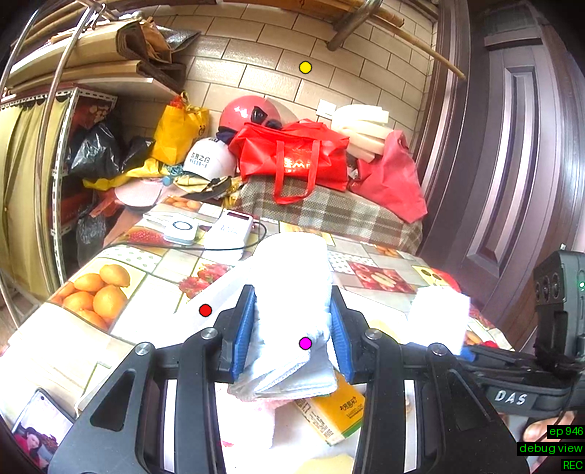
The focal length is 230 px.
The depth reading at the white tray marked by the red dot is 225 mm.
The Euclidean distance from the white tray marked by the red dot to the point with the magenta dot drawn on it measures 177 mm.
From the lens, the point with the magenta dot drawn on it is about 82 mm away.
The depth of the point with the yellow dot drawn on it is 861 mm.
